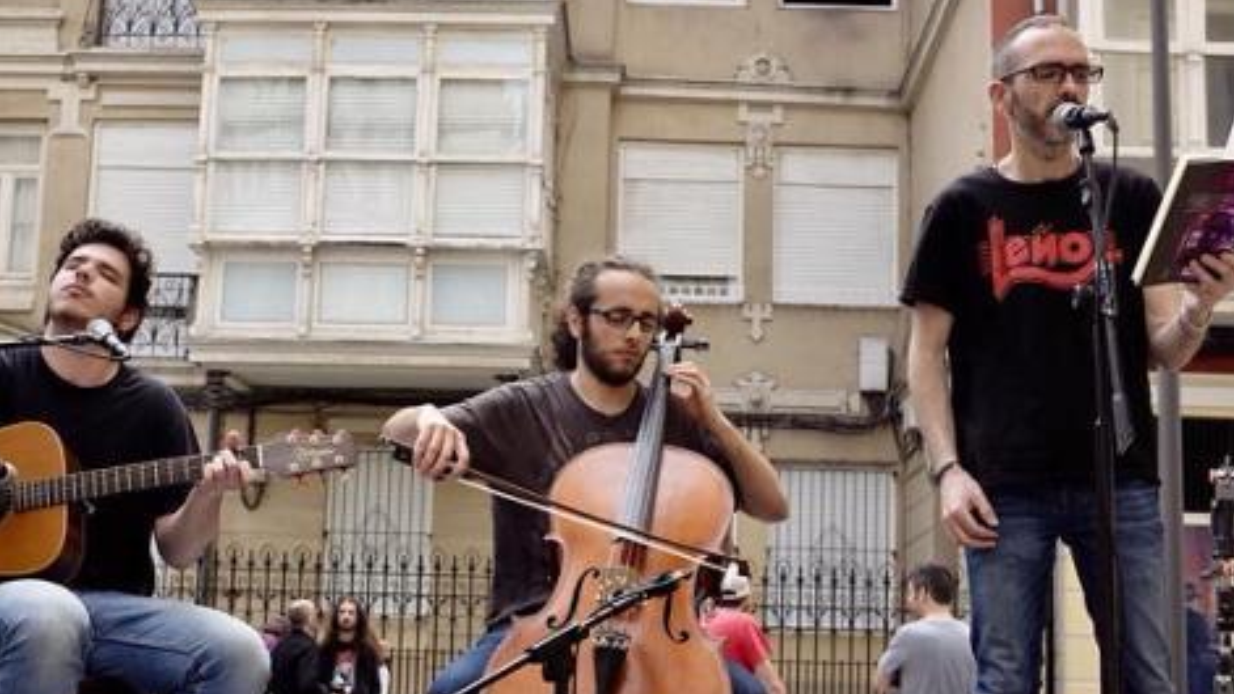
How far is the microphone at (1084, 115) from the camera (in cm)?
357.2
